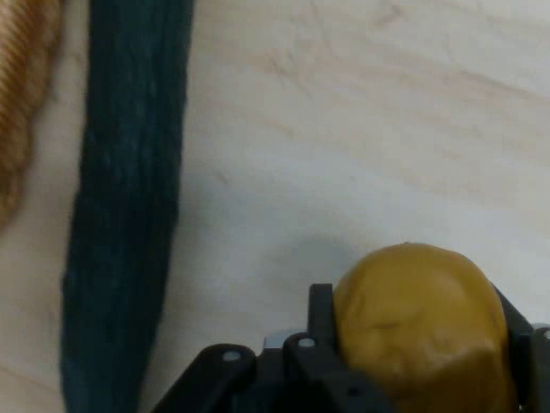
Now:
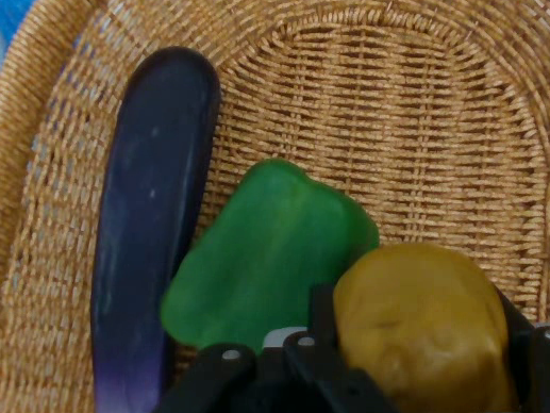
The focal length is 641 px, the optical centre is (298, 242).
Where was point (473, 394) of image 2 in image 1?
moved
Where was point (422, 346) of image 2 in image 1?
moved
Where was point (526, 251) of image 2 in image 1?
out of view
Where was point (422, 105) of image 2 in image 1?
out of view
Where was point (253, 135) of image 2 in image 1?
out of view
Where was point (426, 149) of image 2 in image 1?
out of view
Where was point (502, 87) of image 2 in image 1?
out of view
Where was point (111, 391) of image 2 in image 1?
out of view
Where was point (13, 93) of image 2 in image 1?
out of view
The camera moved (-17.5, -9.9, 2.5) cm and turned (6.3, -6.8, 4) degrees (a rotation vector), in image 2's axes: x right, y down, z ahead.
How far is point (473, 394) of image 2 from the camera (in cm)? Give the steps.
Same point in image 1: it moved, so can't triangulate
Depth by eye ~ 14.3 cm
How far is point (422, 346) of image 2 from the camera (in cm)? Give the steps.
Same point in image 1: it moved, so can't triangulate
Depth by eye ~ 14.4 cm
